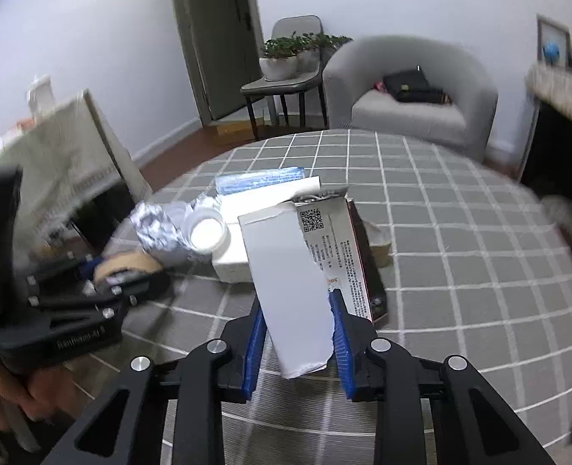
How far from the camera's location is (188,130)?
216.3 cm

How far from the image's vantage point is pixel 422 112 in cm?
83.7

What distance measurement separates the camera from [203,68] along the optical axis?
1980 millimetres

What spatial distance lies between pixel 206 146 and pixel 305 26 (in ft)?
3.729

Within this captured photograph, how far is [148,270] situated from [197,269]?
0.158ft

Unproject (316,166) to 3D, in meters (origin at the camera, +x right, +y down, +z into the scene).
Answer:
(0.035, -0.078, 0.299)

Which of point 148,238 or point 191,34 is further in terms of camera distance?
point 191,34

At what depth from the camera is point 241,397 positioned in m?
0.064

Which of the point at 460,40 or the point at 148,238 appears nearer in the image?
the point at 148,238

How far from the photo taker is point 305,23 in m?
1.189

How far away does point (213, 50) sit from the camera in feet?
6.481

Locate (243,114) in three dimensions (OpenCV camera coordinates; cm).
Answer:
(-42.7, -116.4, 234.5)

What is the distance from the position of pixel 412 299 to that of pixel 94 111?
31.15 inches

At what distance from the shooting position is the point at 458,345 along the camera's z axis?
122 mm

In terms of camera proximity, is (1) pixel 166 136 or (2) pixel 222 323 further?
(1) pixel 166 136

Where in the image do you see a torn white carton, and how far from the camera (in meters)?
[299, 283], 0.100 meters

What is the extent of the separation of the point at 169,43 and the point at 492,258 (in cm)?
250.1

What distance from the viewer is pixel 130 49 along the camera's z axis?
1356mm
